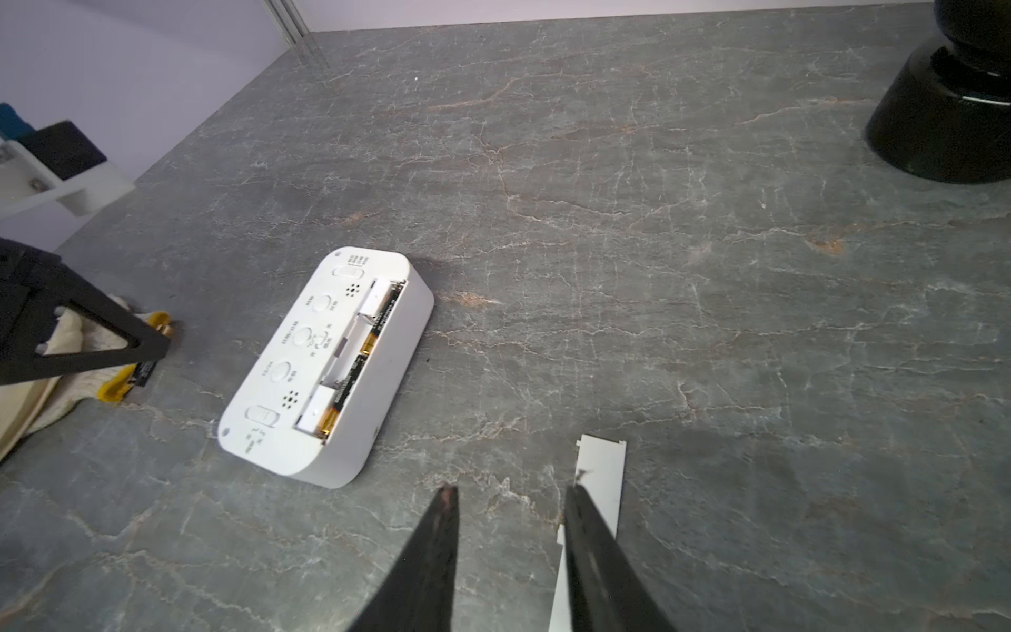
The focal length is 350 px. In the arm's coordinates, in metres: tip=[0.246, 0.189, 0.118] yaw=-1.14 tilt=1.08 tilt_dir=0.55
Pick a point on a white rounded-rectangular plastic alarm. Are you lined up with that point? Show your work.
White rounded-rectangular plastic alarm: at (307, 409)
Where the gripper would land if it went straight down: (555, 538)
Offset right in the picture ≈ -0.129 m
Offset up in the picture ≈ 0.055 m
Picture right, in the arm's axes = (cos(yaw), sin(yaw)) = (cos(-1.14), sin(-1.14)) = (0.418, -0.909)
Picture up, in the arm's axes = (-sin(yaw), cos(yaw)) = (0.909, 0.418)
Move = offset right × picture right + offset up × picture up = -0.129 × (0.418, -0.909) + 0.055 × (0.909, 0.418) = (-0.004, 0.140) m
New position = tip + move = (0.246, 0.189) + (-0.004, 0.140) = (0.242, 0.329) m
Length of the move = √((-0.004)² + 0.140²) = 0.140 m
Lined up (within 0.02 m)? 0.140 ≥ 0.02, so no
